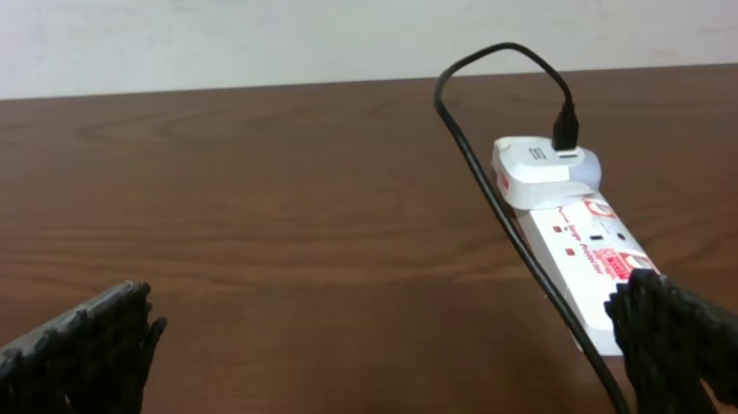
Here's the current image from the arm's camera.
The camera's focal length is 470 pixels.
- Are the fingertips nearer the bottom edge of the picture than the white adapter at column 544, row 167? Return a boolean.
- true
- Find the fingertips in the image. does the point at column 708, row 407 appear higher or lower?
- lower
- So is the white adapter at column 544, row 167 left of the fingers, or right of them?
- right
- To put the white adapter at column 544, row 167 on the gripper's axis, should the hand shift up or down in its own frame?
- down
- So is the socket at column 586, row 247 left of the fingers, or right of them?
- right
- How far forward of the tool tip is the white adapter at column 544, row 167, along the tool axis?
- 8.8 inches
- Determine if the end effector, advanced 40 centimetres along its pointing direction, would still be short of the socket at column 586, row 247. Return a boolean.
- false
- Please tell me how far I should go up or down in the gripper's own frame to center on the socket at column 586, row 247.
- 4.4 inches down
